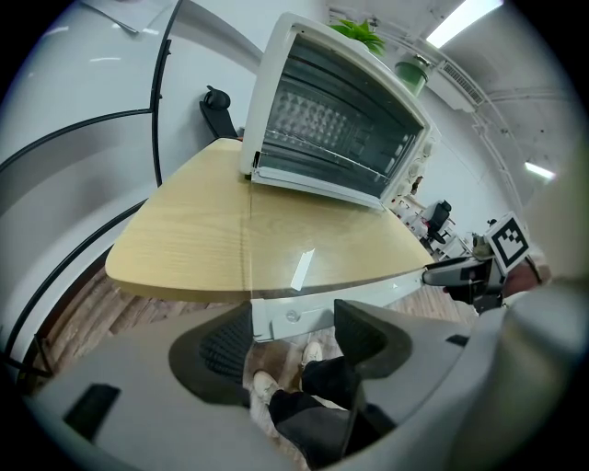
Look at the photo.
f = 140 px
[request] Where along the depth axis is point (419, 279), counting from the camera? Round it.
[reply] Depth: 16 centimeters.
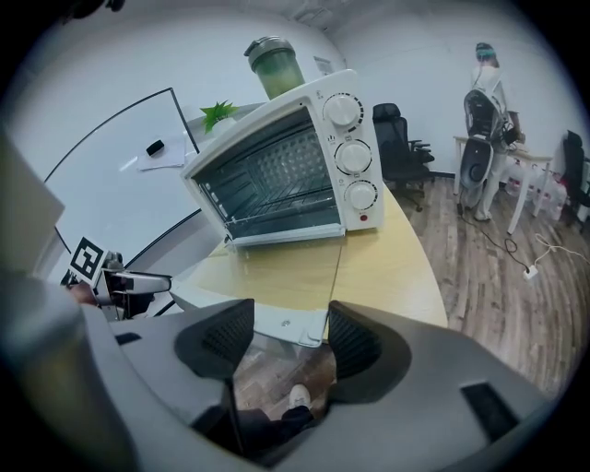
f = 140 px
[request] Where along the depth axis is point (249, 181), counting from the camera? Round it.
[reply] Depth: 50 centimeters.
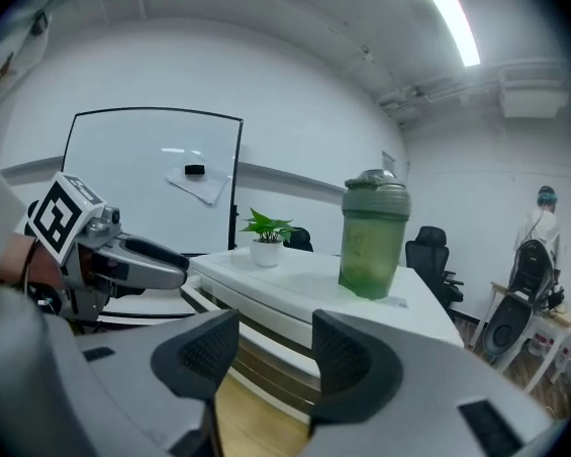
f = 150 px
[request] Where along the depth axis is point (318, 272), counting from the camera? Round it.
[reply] Depth: 25 centimeters.
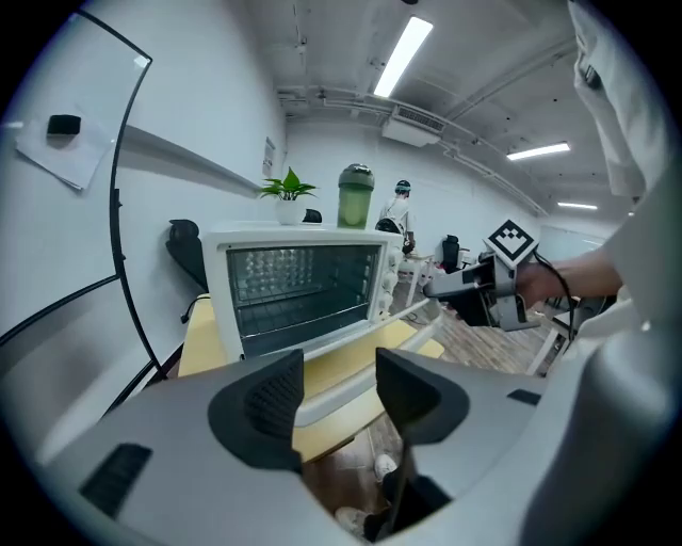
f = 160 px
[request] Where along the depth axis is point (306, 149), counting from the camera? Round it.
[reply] Depth: 271 centimeters.
